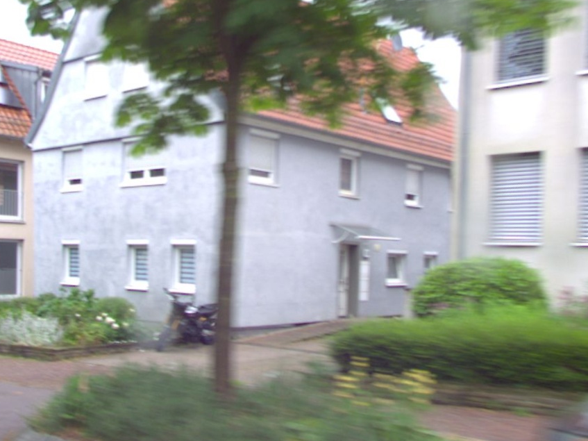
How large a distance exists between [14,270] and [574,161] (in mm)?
23215

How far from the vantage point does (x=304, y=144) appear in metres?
18.4

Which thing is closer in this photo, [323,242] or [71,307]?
[71,307]

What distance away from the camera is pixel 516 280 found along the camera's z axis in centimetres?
1090

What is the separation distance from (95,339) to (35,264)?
759cm

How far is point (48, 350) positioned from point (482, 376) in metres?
8.67

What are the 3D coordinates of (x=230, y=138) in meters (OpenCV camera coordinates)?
(-0.55, -0.69, 6.04)

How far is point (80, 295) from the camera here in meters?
16.5

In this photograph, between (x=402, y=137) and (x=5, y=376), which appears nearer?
(x=5, y=376)

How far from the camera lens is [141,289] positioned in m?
17.7

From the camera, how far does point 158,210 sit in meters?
17.3

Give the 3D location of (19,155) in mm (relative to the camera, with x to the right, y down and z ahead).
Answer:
(-9758, -2243, 23975)

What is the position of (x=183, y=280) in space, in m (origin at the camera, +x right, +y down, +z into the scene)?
(-2.79, 1.46, 17.19)

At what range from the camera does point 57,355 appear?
41.7ft

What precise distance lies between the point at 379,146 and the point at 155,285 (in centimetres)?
770

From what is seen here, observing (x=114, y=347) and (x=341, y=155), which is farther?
(x=341, y=155)

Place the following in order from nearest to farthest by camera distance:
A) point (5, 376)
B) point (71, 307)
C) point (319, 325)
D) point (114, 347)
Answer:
1. point (5, 376)
2. point (114, 347)
3. point (71, 307)
4. point (319, 325)

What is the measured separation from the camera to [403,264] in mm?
22451

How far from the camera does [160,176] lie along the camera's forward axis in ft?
58.8

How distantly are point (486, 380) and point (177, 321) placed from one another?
25.8ft

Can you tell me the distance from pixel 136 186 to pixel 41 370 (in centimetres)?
717

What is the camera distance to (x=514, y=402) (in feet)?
25.3

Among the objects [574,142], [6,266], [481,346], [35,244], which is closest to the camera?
[481,346]
